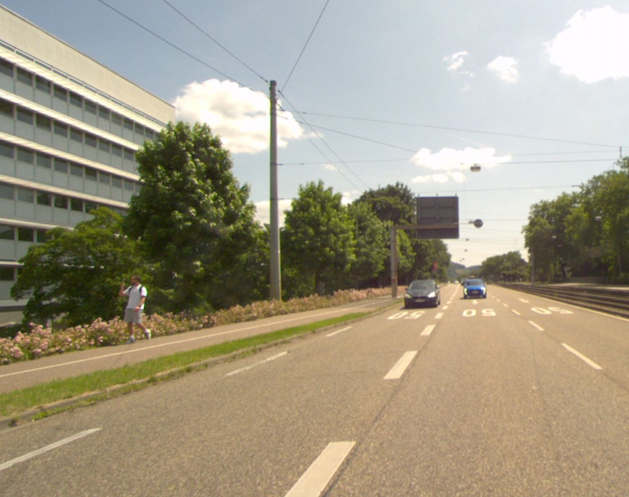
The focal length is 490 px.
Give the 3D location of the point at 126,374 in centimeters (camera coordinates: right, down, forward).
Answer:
(-322, 236, 1050)

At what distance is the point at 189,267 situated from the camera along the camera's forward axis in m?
19.2

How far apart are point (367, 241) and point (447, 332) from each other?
27449 mm

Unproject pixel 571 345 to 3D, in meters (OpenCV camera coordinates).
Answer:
(6.05, 2.30, 10.52)

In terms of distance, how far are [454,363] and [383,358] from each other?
1.82m

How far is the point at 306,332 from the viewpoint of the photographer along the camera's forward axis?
52.4 ft

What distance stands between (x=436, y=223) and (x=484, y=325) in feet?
80.2

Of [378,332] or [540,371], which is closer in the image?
[540,371]

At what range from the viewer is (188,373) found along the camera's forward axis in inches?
408

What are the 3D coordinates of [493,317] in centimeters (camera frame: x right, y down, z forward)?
(737, 284, 1915)

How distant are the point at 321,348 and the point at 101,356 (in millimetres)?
5090

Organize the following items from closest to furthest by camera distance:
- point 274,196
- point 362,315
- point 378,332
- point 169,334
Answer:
1. point 378,332
2. point 169,334
3. point 362,315
4. point 274,196

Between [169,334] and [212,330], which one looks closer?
[169,334]

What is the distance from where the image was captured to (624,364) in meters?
7.85

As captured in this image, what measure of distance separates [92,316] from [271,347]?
82.2 feet

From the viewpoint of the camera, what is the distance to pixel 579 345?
34.8 feet

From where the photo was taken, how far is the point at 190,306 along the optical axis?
20.5 meters

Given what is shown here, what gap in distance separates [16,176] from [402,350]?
157 feet

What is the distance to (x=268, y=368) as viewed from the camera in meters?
10.6

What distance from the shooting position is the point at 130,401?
8702 mm

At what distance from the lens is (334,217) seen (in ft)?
101

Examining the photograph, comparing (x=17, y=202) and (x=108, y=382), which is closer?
(x=108, y=382)

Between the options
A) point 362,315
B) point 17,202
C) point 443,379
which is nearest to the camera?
point 443,379
